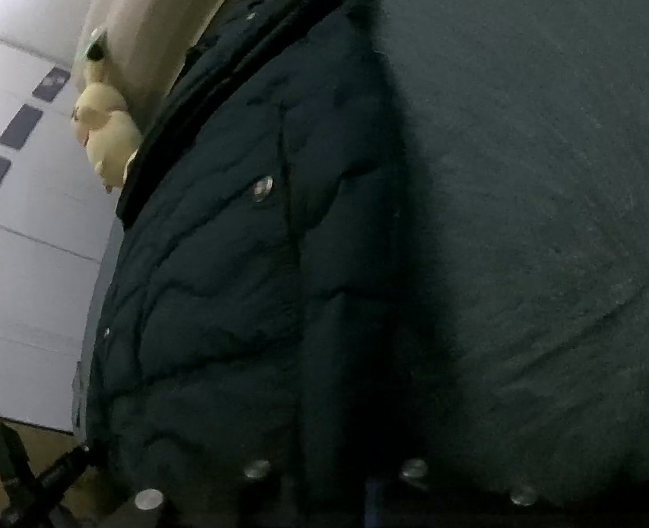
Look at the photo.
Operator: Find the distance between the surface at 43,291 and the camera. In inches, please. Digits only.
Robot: 46.0
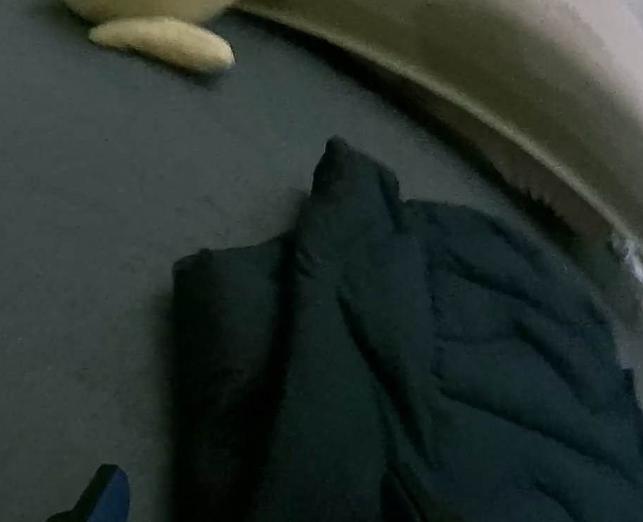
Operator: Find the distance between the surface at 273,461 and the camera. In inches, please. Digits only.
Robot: 4.8
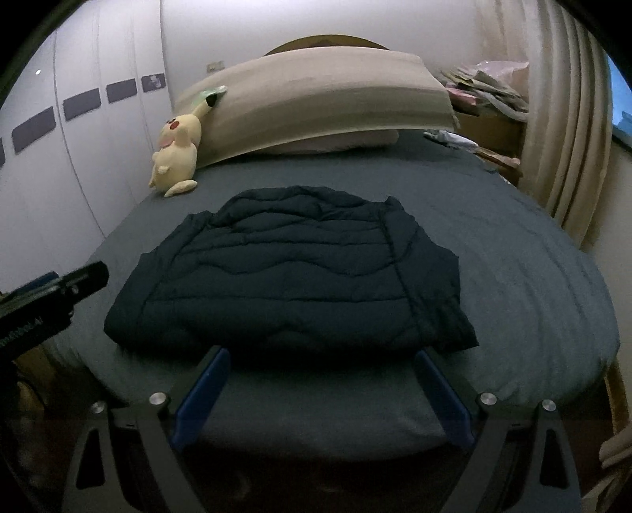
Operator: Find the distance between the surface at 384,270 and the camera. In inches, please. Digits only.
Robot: 12.2
